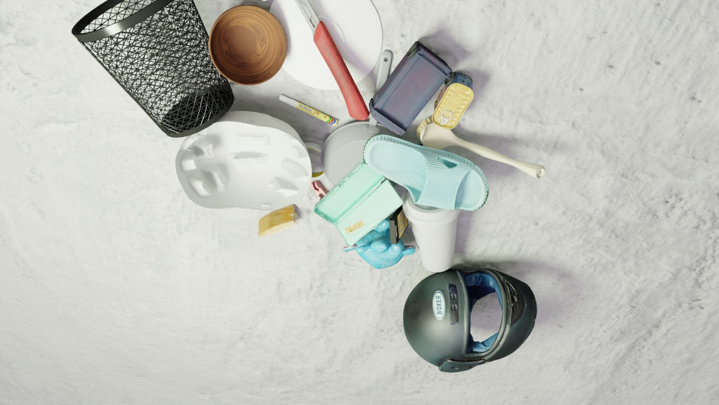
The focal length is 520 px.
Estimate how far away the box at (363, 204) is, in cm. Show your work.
Edge pixels: (336, 227), (388, 180)
True size parallel to the image plane ≈ 16.0 cm
Size in pixels = √((388 - 336)² + (227 - 180)²) = 70 px
Distance from the camera = focal length × true size / size in pixels = 520 × 16.0 / 70 = 118.9 cm
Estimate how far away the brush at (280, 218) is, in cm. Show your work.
Edge pixels: (258, 228), (297, 213)
True size parallel to the image plane ≈ 10.6 cm
Size in pixels = √((297 - 258)² + (228 - 213)²) = 42 px
Distance from the camera = focal length × true size / size in pixels = 520 × 10.6 / 42 = 131.2 cm
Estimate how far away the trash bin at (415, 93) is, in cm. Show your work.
Edge pixels: (435, 54), (381, 124)
True size parallel to the image plane ≈ 17.0 cm
Size in pixels = √((435 - 381)² + (124 - 54)²) = 88 px
Distance from the camera = focal length × true size / size in pixels = 520 × 17.0 / 88 = 100.5 cm
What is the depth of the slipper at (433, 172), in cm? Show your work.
Edge pixels: (363, 158), (487, 194)
True size parallel to the image plane ≈ 26.4 cm
Size in pixels = √((487 - 363)² + (194 - 158)²) = 129 px
Distance from the camera = focal length × true size / size in pixels = 520 × 26.4 / 129 = 106.4 cm
